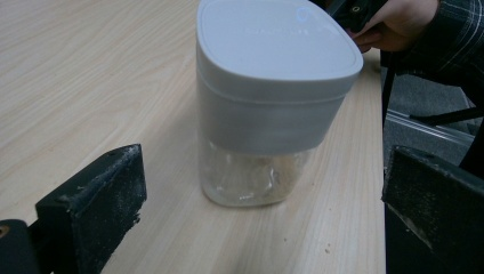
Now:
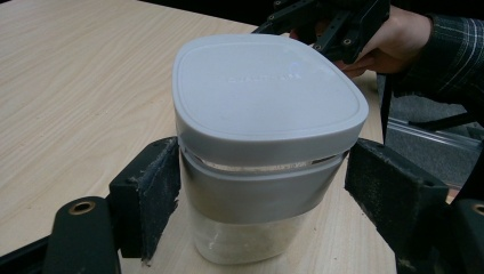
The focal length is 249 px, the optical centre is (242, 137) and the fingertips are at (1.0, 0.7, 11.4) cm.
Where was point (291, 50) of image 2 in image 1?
[303, 9]
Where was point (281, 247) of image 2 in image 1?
[281, 193]
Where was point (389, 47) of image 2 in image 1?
[395, 22]
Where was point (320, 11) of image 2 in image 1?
out of view
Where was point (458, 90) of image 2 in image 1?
[458, 69]
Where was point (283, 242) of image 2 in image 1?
[283, 189]
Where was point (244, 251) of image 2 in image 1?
[246, 193]
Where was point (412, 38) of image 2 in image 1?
[418, 13]
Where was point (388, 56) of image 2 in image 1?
[393, 32]
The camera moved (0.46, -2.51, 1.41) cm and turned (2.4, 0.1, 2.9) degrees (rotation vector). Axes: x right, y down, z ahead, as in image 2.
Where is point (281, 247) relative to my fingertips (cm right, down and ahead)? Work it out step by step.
In image 1: (281, 193)
Lens distortion: small
Corrected for the turn = (281, 193) rotated by (-2.4, -0.1, -2.9) degrees = (284, 202)
Shift in y = 202 - 247 = -45 px
Pixels from centre = 202 - 137 = 65 px
Depth = (focal length * move down - pixels from centre * move ahead) / shift = (249 * (-2.51) - 65 * 1.41) / (-45) = (-624.99 - 91.65) / (-45) = -716.64 / (-45) = 15.9 cm
Right of the camera = (x - centre x) * depth / focal length = (281 - 242) * 15.9 / 249 = 2.5 cm
Down from the camera = (y - centre y) * depth / focal length = (247 - 137) * 15.9 / 249 = 7.0 cm
From the fingertips = (right, down, depth) - fingertips = (2.5, 7.0, 15.9) - (1.0, 0.7, 11.4) = (1.5, 6.3, 4.5) cm
Would closing now pinch that exact spot? no
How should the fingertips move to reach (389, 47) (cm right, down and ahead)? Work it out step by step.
In image 1: (395, 22)
Lens distortion: small
Corrected for the turn = (395, 22) rotated by (-2.4, -0.1, -2.9) degrees = (386, 27)
Shift in y = 27 - 47 = -20 px
Pixels from centre = 27 - 137 = -110 px
Depth = (focal length * move down - pixels from centre * move ahead) / shift = (249 * (-2.51) - (-110) * 1.41) / (-20) = (-624.99 - (-155.1)) / (-20) = -469.89 / (-20) = 23.5 cm
Right of the camera ~ 14.1 cm
Down from the camera ~ -8.6 cm
From the fingertips = (right, down, depth) - fingertips = (14.1, -8.6, 23.5) - (1.0, 0.7, 11.4) = (13.1, -9.3, 12.1) cm
Would closing now pinch that exact spot? no
